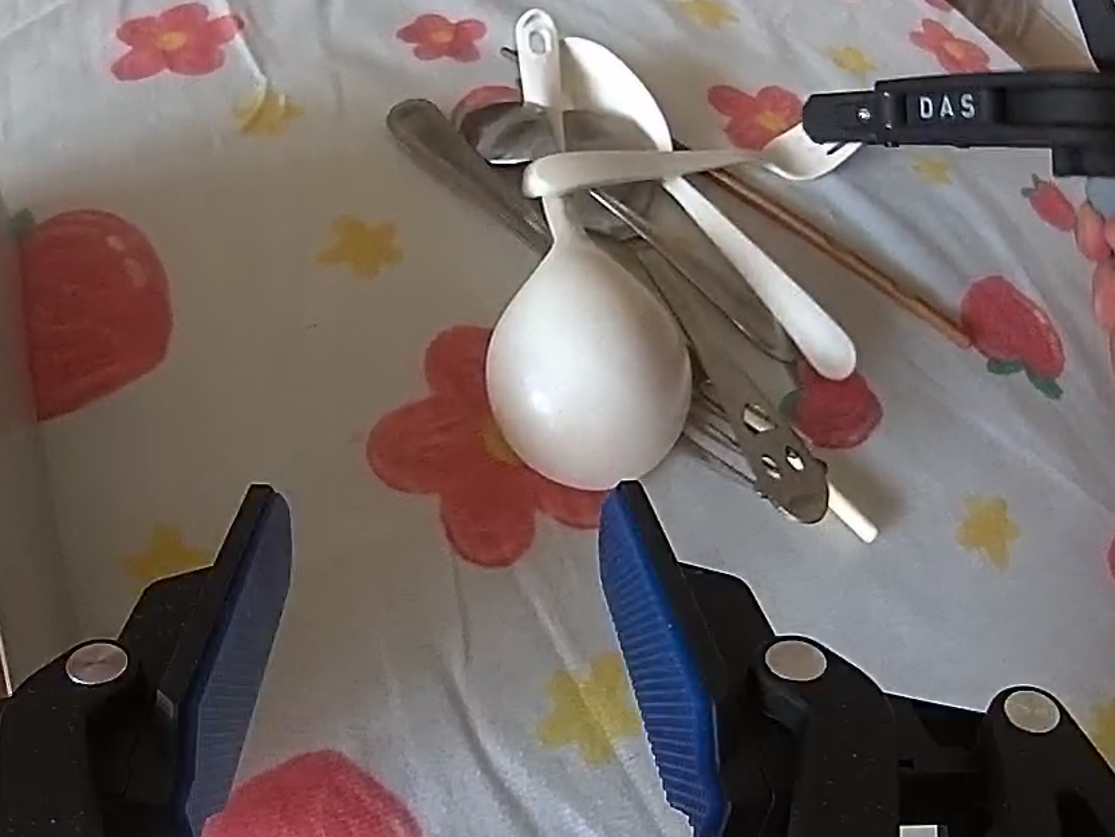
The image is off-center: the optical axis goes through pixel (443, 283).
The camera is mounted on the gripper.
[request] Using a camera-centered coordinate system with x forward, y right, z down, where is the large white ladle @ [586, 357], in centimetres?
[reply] [19.9, 3.4, 1.4]
